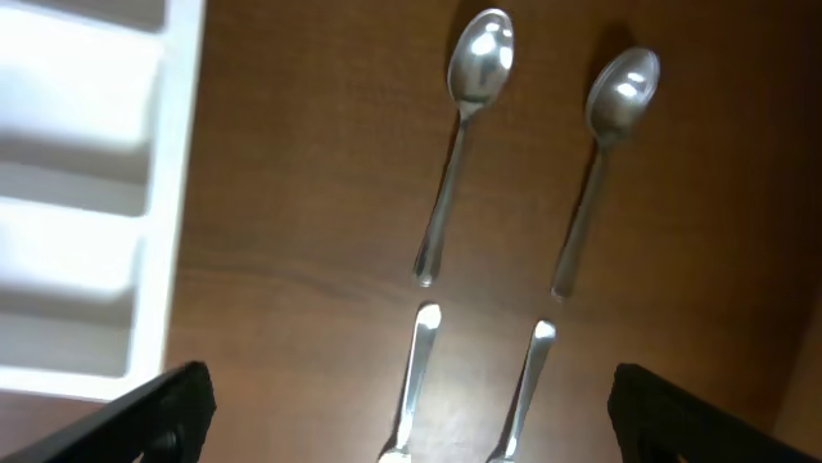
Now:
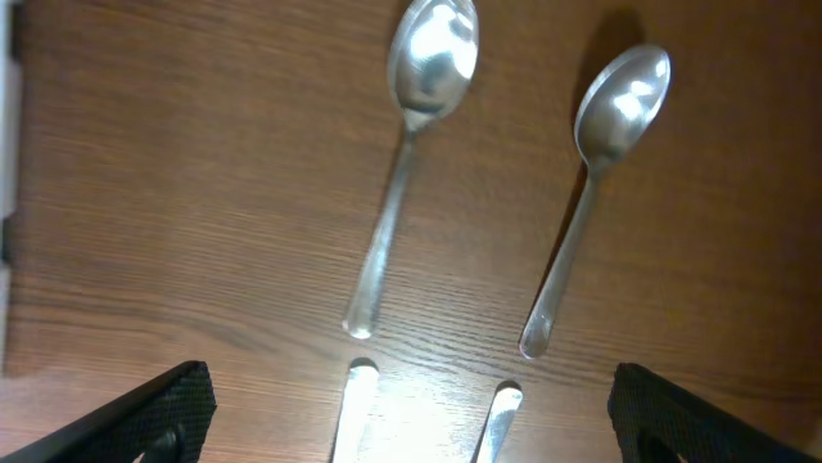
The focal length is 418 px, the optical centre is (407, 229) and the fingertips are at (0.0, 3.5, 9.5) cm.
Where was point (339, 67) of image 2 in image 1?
[409, 74]
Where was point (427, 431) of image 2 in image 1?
[479, 362]
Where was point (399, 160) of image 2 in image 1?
[455, 141]
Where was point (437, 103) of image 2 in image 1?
[485, 95]
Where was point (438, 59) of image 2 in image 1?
[487, 62]
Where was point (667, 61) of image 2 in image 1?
[654, 58]
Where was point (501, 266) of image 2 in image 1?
[534, 224]
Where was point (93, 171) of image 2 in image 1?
[232, 157]
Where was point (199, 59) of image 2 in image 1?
[309, 72]
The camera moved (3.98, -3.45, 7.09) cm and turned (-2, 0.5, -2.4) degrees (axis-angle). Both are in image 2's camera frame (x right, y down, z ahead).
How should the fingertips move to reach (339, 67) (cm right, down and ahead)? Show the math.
Same point in image 1: (409, 74)
Lens distortion: small
Without the rotation = (409, 74) rotated by (2, -0.5, 2.4) degrees = (412, 57)
Shift in x = 412 - 339 = 73 px
Pixels from centre = 412 - 407 = 5 px
Depth = (focal length × move right - pixels from centre × move ahead) / shift = (418 × 3.98 - 5 × 7.09) / 73 = (1663.64 - 35.45) / 73 = 1628.19 / 73 = 22.3 cm
Right of the camera = (x - centre x) × depth / focal length = (339 - 407) × 22.3 / 418 = -3.6 cm
Down from the camera = (y - centre y) × depth / focal length = (67 - 229) × 22.3 / 418 = -8.6 cm
From the fingertips = (right, down, depth) - fingertips = (-3.6, -8.6, 22.3) - (0.0, 3.5, 9.5) = (-3.6, -12.1, 12.8) cm
Between the fingers? no
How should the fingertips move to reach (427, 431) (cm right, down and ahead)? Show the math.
Same point in image 1: (479, 362)
Lens distortion: small
Without the rotation = (479, 362) rotated by (2, -0.5, 2.4) degrees = (469, 349)
Shift in y = 349 - 431 = -82 px
Pixels from centre = 349 - 229 = 120 px
Depth = (focal length × move down - pixels from centre × move ahead) / shift = (418 × (-3.45) - 120 × 7.09) / (-82) = (-1442.1 - 850.8) / (-82) = -2292.9 / (-82) = 28.0 cm
Right of the camera = (x - centre x) × depth / focal length = (427 - 407) × 28.0 / 418 = 1.3 cm
Down from the camera = (y - centre y) × depth / focal length = (431 - 229) × 28.0 / 418 = 13.5 cm
From the fingertips = (right, down, depth) - fingertips = (1.3, 13.5, 28.0) - (0.0, 3.5, 9.5) = (1.3, 10.0, 18.5) cm
Between the fingers? no
